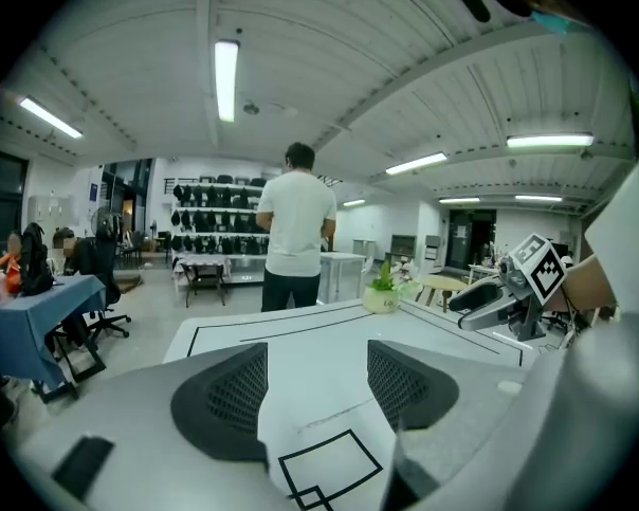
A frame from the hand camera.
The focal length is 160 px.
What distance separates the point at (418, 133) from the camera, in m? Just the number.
2.09
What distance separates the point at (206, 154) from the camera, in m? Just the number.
2.66
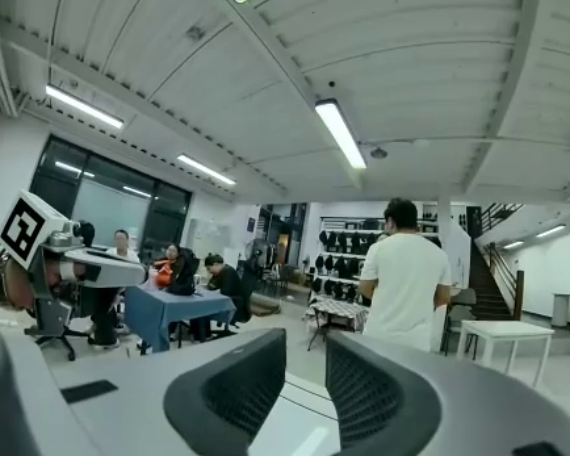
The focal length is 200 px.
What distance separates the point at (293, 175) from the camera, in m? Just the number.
3.99
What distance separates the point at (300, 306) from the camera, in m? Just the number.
4.12
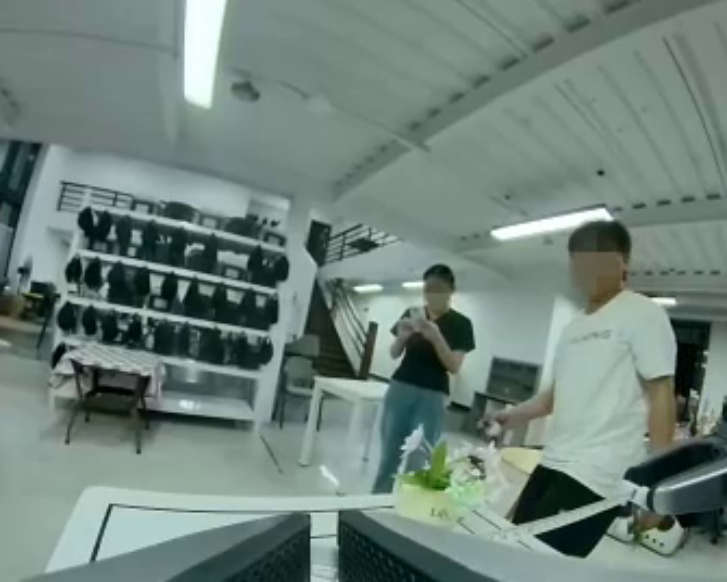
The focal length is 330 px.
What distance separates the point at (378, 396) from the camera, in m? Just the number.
2.28
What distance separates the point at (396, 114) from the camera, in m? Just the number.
2.56
